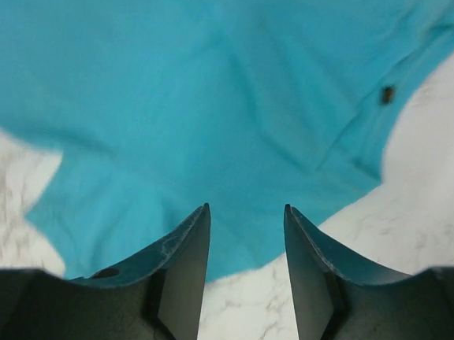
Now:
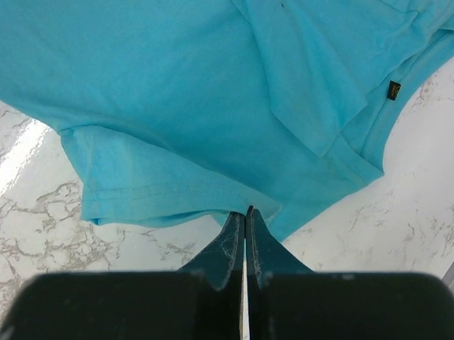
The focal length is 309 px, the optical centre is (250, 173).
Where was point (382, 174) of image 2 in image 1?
[381, 181]
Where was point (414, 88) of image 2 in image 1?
[412, 89]
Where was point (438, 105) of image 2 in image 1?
[443, 103]
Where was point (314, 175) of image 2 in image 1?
[310, 188]
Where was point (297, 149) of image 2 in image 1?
[289, 163]
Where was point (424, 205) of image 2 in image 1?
[435, 210]
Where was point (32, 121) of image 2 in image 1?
[44, 158]
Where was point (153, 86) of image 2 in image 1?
[145, 117]
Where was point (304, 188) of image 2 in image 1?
[300, 201]
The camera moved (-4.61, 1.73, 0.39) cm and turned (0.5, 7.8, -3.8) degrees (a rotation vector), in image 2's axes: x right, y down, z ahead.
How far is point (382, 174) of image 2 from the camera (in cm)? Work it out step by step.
Match in image 1: (381, 181)
Lens distortion: small
With the camera's turn undone = (381, 181) rotated by (-0.5, -7.8, 3.8) degrees = (333, 190)
Shift in x = 333 - 382 = -49 px
Pixels from centre = 333 - 250 = 83 px
Depth = (focal length * move right - pixels from centre * move ahead) / shift = (309 * (-4.61) - 83 * 0.39) / (-49) = (-1424.49 - 32.37) / (-49) = -1456.86 / (-49) = 29.7 cm
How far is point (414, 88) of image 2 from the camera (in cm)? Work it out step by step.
Match in image 1: (412, 89)
Lens distortion: small
With the camera's turn undone = (412, 89) rotated by (-0.5, -7.8, 3.8) degrees = (366, 106)
Shift in x = 366 - 414 = -48 px
Pixels from centre = 366 - 250 = 116 px
Depth = (focal length * move right - pixels from centre * move ahead) / shift = (309 * (-4.61) - 116 * 0.39) / (-48) = (-1424.49 - 45.24) / (-48) = -1469.73 / (-48) = 30.6 cm
